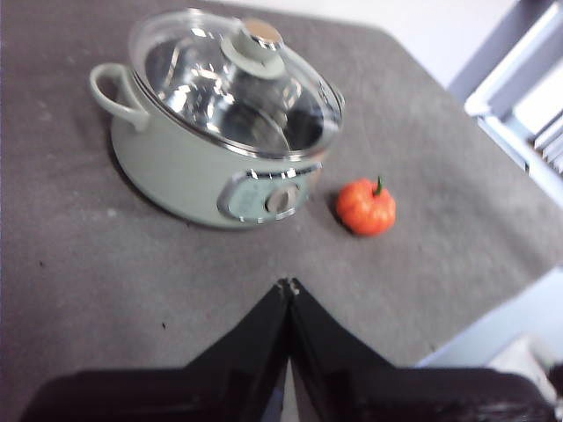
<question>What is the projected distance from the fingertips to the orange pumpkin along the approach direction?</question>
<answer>15.1 in</answer>
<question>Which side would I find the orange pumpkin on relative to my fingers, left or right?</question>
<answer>right</answer>
